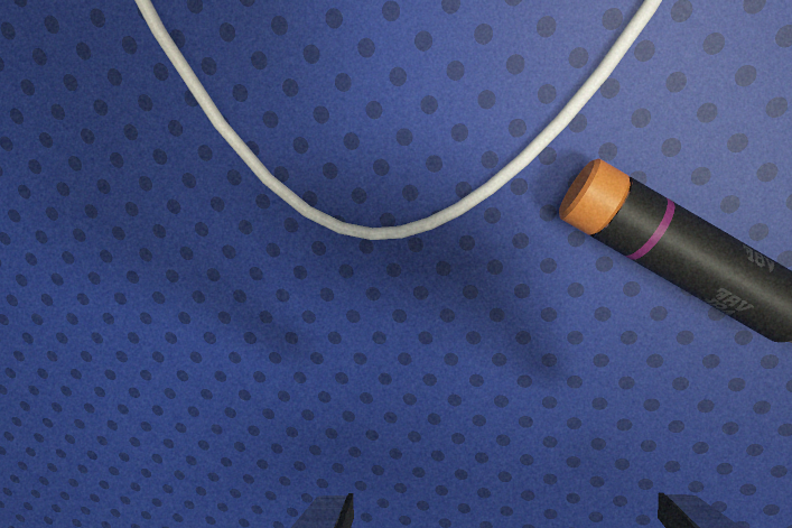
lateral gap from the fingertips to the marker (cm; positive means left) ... -5.0
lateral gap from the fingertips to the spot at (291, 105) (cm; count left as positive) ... +5.6
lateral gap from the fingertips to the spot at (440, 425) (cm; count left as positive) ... +1.4
